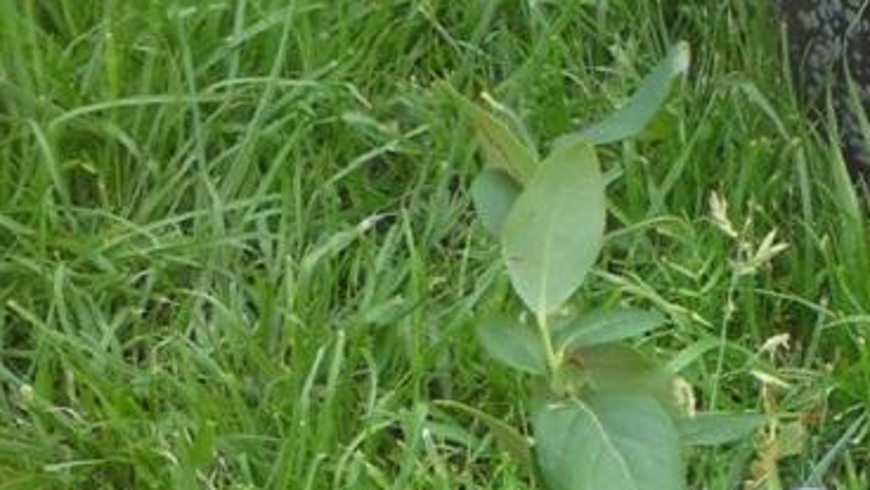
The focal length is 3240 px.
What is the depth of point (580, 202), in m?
0.511
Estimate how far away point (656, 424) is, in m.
0.511
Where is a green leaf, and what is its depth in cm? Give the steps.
Location: (556, 228)
Edges: (533, 311), (580, 140)
Span in pixels = √((580 - 533)² + (311 - 140)²) = 177 px
Real span ≈ 2.8 cm
Depth = focal length · real span / span in pixels = 3240 · 2.8 / 177 = 51.3 cm
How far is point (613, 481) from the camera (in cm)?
50.4
